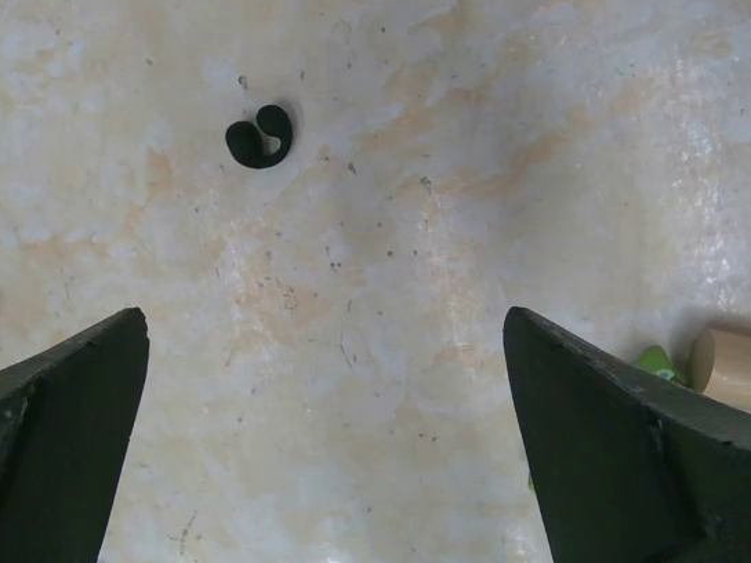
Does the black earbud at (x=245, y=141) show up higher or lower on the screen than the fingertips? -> Higher.
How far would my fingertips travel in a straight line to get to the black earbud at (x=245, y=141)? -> 10.9 centimetres.
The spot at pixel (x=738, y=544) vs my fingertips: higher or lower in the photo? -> Lower.
